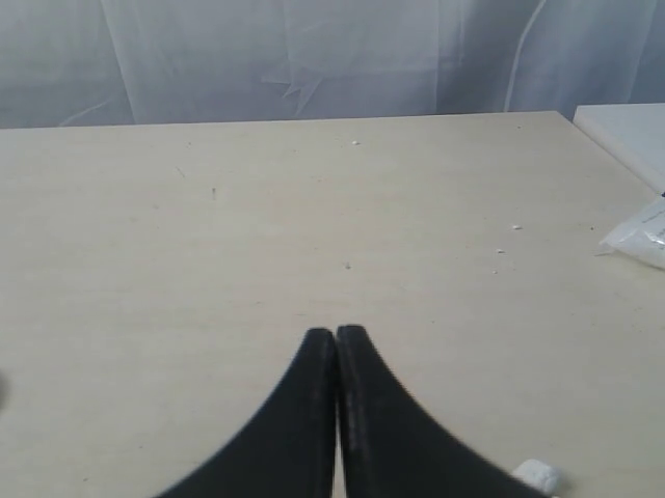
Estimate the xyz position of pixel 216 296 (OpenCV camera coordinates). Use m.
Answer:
(-0.086, 0.052, 0.386)

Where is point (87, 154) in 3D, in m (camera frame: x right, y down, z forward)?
(-0.275, -0.083, 0.585)

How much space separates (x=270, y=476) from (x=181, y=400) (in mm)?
270

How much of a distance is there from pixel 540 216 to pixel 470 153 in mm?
139

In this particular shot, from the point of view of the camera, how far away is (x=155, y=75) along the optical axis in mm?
771

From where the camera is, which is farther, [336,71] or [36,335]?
[336,71]

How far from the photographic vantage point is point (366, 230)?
457mm

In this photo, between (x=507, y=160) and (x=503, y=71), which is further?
(x=503, y=71)

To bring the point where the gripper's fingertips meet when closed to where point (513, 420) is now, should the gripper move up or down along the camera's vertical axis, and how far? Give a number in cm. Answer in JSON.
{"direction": "down", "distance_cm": 7.8}

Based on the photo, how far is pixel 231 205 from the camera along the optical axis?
49.3 centimetres

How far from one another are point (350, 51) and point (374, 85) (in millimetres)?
63

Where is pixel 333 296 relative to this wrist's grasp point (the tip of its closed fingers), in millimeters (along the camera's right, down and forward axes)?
(0, 18, 265)

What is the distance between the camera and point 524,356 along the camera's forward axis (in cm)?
33.7

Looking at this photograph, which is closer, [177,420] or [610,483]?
[610,483]

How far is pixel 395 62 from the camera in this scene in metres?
0.768

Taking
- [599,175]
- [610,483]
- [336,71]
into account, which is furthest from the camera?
[336,71]

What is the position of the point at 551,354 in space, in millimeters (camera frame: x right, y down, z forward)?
(144, 83, 337)

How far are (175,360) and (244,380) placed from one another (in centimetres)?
5.0

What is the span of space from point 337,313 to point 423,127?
1.169ft

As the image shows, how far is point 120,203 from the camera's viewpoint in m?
0.495

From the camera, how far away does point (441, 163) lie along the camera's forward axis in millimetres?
564

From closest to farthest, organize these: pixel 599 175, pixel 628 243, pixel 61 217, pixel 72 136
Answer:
pixel 628 243 → pixel 61 217 → pixel 599 175 → pixel 72 136

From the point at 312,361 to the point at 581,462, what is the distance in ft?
0.807

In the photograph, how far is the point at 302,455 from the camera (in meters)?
0.068

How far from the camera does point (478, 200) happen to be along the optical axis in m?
0.497

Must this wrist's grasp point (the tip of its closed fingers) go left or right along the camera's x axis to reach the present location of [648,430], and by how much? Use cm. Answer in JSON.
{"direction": "right", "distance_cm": 17.8}

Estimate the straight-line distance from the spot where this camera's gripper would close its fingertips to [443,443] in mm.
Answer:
51
